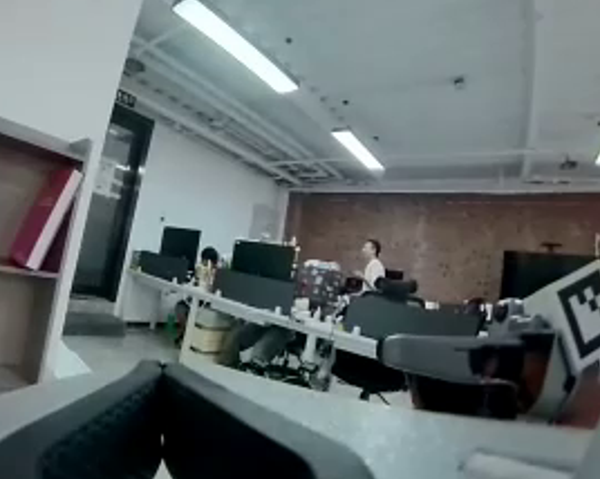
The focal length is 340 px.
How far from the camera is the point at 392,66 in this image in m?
2.797

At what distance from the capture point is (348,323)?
7.799ft

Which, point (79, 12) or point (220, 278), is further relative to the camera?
point (220, 278)

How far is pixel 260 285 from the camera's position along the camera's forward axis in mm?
2716

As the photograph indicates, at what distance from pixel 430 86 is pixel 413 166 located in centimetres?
196.2

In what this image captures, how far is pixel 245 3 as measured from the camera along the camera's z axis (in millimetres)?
2043

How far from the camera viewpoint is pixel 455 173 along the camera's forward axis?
486.5cm

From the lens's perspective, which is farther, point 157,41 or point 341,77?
point 341,77

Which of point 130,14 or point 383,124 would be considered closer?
point 130,14

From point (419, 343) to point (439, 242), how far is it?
5082mm

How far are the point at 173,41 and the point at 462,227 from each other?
4323 mm

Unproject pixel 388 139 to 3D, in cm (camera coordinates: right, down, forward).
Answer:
(115.7, -121.9, 439.4)

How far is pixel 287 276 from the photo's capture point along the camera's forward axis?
2.707 m

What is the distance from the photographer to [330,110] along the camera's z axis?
368.7 cm

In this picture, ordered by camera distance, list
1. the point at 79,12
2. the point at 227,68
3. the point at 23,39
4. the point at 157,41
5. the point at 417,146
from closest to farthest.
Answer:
the point at 23,39 → the point at 79,12 → the point at 157,41 → the point at 227,68 → the point at 417,146

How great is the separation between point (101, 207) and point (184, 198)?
46.76 inches

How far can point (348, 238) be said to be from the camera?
18.234 feet

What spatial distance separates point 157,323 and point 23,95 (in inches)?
157.20

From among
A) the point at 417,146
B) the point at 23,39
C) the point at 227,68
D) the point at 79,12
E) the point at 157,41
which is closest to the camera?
the point at 23,39

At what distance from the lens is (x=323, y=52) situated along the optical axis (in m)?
2.654

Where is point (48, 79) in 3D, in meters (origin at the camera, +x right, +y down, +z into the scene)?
(-0.597, -0.405, 0.612)

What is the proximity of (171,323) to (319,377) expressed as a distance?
238.4cm

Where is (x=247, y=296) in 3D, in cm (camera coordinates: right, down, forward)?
(-40.8, 46.9, 276.4)
